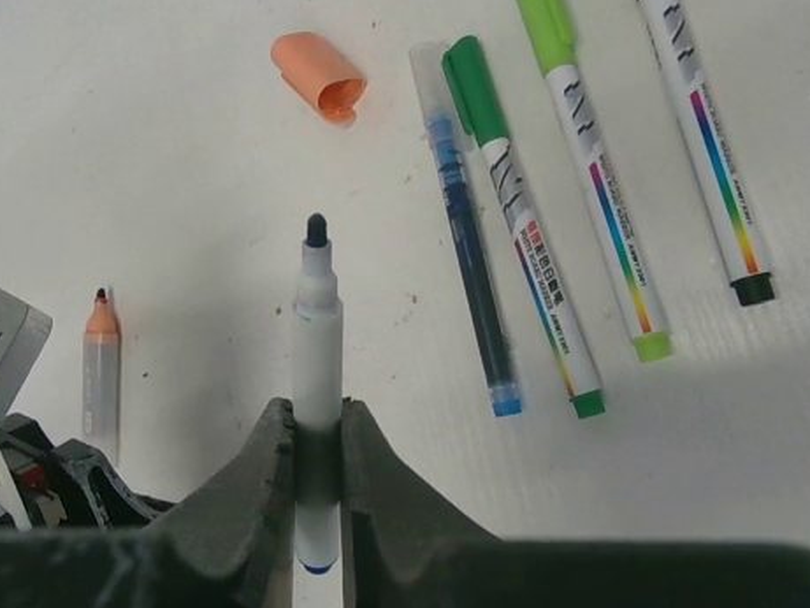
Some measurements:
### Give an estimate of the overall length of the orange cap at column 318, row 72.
4.0 centimeters.

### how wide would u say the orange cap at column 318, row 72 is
2.3 centimeters.

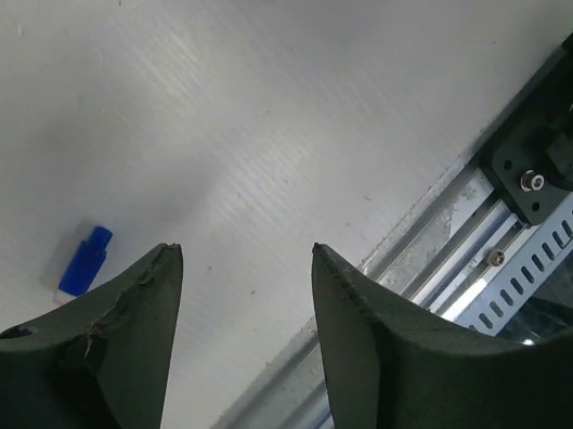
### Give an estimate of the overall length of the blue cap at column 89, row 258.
3.4 centimeters.

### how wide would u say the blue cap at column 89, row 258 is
1.3 centimeters.

